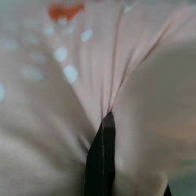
Question: What's the distance from my viewpoint to point (76, 20) in inches?
Answer: roughly 5.3 inches

Question: Give me the direct distance from point (25, 128) to point (108, 135). In inches, please.
Answer: roughly 1.5 inches

Question: I'd like to know the distance between point (128, 67) and point (77, 99). In inches, please.
Answer: roughly 1.6 inches

Question: Please tell me the depth of point (19, 147) as seen from the camera. In inches, please.
Answer: roughly 2.9 inches

Question: Please tell me the depth of point (25, 128) as seen from the camera. In inches, please.
Answer: roughly 3.1 inches

Question: What distance separates point (128, 141) from point (76, 20) in inches?
Answer: roughly 4.2 inches

